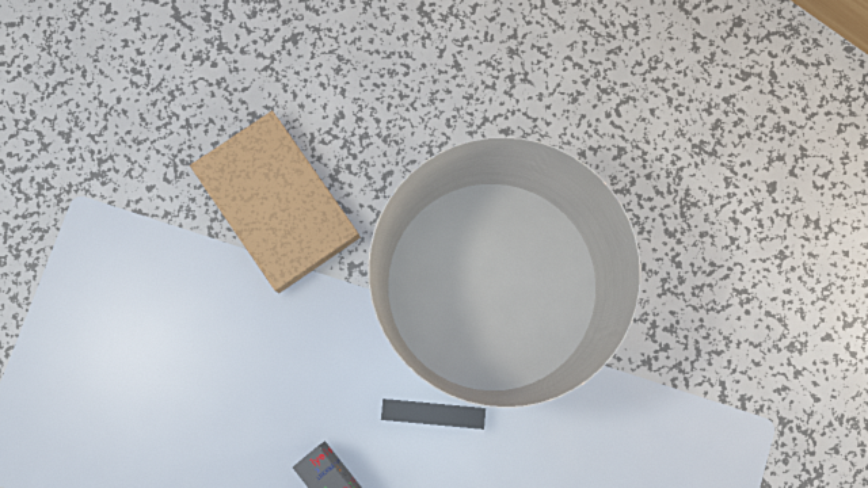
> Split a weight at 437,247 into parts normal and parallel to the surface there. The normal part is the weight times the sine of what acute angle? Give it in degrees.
90
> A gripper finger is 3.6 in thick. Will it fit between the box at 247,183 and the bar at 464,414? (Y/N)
Y
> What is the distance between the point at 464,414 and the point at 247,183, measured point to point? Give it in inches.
11.3
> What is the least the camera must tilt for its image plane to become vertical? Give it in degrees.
82
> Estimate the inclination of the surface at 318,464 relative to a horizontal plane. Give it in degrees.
0
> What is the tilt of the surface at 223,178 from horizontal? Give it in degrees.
0
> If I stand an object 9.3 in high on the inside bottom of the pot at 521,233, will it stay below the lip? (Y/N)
N
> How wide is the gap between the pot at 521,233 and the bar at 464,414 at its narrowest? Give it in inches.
0.5
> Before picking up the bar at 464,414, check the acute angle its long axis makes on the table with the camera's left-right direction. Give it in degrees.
5
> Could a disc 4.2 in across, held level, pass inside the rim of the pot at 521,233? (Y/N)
Y
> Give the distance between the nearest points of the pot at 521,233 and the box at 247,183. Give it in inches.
1.2
